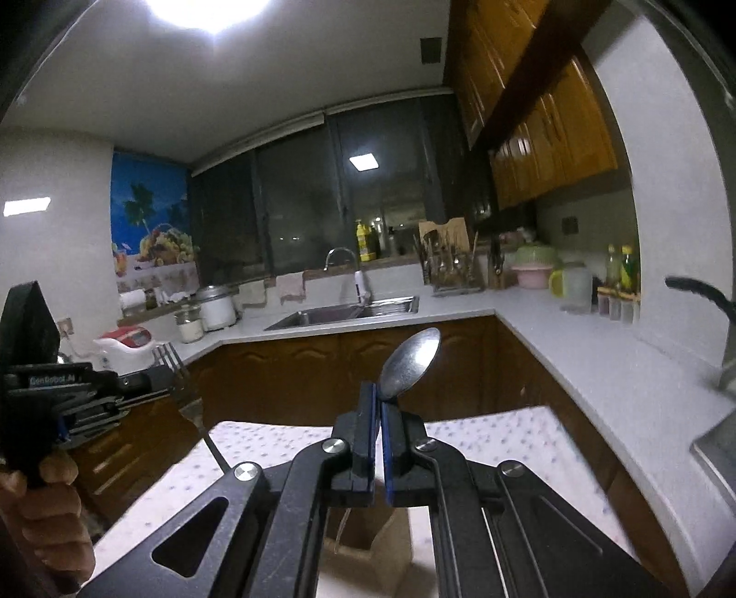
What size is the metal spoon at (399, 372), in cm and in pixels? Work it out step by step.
Actual size ≈ 3.7 cm
Opposite edges: (378, 397), (438, 329)
Apparent size = sqrt((438 - 378)^2 + (397 - 329)^2) = 91 px
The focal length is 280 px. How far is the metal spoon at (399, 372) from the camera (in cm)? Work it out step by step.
Depth = focal length * actual size / apparent size = 280 * 3.7 / 91 = 11.4 cm
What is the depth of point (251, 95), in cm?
130.3
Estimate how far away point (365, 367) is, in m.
1.31
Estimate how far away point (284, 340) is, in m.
1.35
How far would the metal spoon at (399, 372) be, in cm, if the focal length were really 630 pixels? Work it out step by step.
Depth = focal length * actual size / apparent size = 630 * 3.7 / 91 = 25.6 cm
